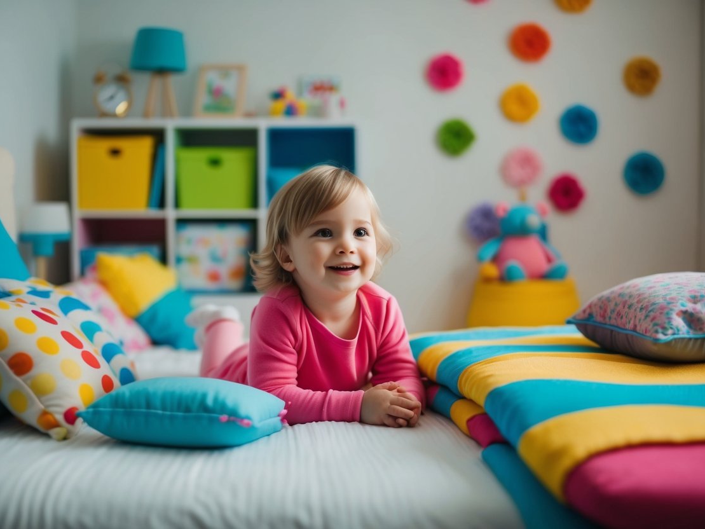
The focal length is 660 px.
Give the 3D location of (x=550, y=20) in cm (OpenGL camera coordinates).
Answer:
(98, 120, -323)

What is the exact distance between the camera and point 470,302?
3315 millimetres

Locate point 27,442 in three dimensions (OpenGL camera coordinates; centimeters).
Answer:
(-54, -29, -109)

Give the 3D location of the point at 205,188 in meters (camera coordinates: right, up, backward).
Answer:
(-0.66, 0.34, -2.94)

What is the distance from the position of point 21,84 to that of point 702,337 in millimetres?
2548

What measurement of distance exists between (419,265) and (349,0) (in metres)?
1.34

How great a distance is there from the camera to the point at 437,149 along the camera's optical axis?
3.26 m

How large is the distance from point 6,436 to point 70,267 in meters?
2.22

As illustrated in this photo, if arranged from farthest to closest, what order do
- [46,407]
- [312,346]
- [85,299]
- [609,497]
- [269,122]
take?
[269,122], [85,299], [312,346], [46,407], [609,497]

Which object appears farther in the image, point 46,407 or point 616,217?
point 616,217

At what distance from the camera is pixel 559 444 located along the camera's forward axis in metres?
0.83

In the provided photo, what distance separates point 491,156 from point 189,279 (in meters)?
1.58

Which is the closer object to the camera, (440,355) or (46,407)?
(46,407)

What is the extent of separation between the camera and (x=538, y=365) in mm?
1218

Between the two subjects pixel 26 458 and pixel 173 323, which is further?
pixel 173 323

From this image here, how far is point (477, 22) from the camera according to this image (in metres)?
3.22

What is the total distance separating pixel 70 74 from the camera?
317 cm

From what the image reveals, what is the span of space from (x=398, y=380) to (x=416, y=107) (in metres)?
2.12

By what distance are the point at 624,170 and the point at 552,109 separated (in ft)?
1.55

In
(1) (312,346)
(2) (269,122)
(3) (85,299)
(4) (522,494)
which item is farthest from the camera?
(2) (269,122)

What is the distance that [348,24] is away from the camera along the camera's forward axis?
126 inches

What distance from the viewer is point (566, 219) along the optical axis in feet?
10.8

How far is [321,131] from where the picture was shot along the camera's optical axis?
10.4 feet
